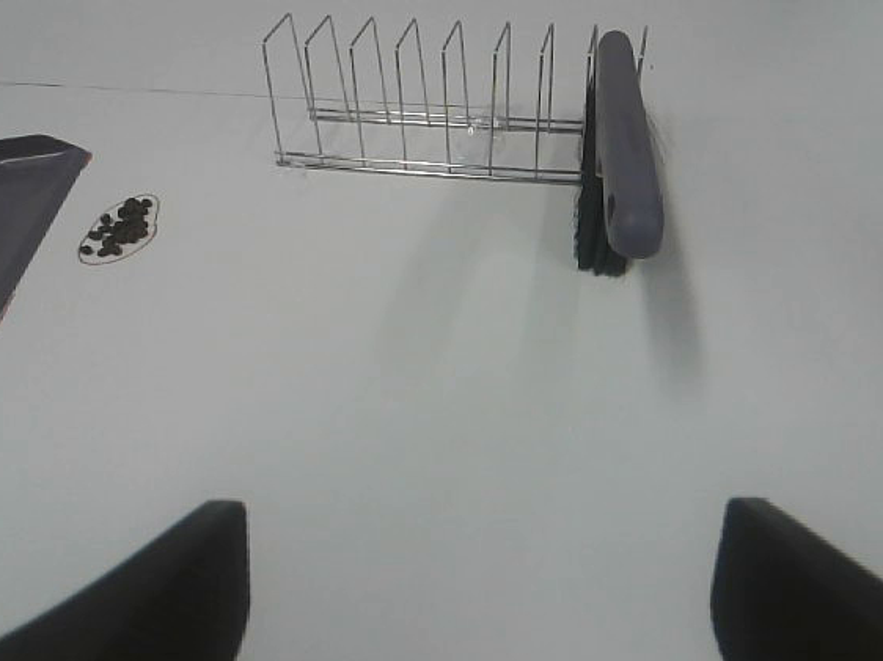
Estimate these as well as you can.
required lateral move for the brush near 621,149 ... Right.
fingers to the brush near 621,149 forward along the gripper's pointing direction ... 34.4 cm.
